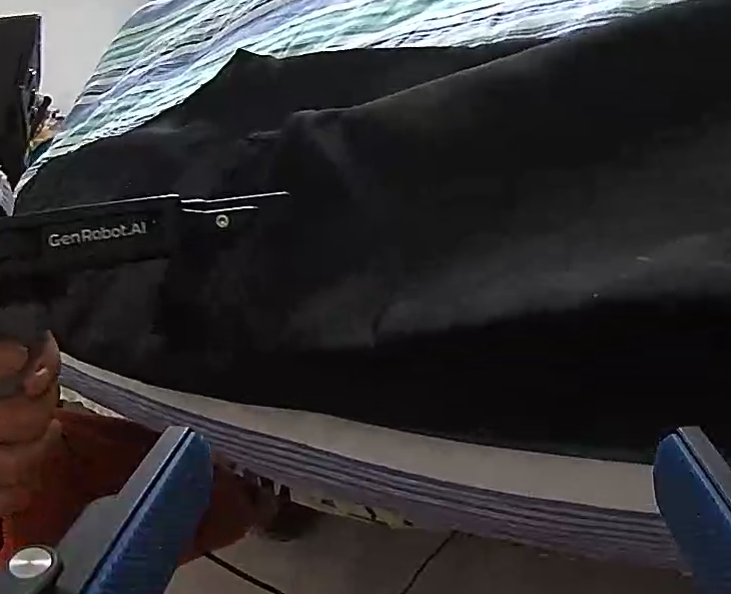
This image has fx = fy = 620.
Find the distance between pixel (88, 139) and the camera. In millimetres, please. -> ~655 millimetres
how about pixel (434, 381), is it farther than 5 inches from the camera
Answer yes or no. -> Yes
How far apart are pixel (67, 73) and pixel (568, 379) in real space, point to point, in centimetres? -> ~226.5 centimetres
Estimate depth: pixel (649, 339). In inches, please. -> ~5.6 inches
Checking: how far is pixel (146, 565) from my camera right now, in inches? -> ~3.3 inches
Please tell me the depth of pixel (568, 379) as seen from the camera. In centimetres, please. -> ~16.0 centimetres
